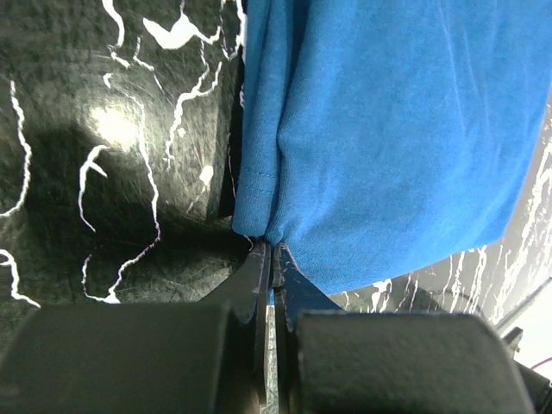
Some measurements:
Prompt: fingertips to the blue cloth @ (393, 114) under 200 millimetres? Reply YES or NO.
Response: YES

